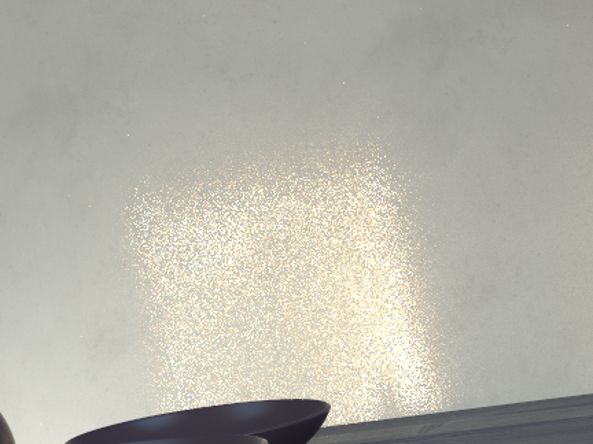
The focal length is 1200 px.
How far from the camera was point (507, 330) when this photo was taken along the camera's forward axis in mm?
4115

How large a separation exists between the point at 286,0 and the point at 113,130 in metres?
0.76

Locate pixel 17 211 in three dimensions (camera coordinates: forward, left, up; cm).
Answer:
(428, 101, 4)

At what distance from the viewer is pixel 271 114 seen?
4198mm

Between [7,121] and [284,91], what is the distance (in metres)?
1.01

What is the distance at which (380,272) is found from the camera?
416cm

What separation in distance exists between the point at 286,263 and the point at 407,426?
3.03 meters

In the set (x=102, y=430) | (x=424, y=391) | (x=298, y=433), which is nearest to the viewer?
(x=298, y=433)

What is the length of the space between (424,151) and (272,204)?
1.79 ft

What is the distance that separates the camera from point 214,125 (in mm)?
4215

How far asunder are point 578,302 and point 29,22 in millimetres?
2123

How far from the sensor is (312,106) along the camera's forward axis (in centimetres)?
418

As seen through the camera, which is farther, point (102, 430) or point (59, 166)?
point (59, 166)

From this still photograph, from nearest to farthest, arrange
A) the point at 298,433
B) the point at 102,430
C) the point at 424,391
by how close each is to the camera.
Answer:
the point at 298,433 < the point at 102,430 < the point at 424,391

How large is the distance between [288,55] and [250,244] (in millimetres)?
666

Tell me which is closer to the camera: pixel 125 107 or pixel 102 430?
pixel 102 430

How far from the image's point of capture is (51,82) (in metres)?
4.27

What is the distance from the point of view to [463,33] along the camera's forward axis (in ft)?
13.6

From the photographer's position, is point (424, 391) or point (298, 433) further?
point (424, 391)

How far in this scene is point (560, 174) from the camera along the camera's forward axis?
4.11 metres

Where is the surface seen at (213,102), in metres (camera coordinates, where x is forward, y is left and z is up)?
(4.22, 0.29, 0.42)

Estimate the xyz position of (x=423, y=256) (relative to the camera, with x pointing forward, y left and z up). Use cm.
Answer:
(414, -42, -12)

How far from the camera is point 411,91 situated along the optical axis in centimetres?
415
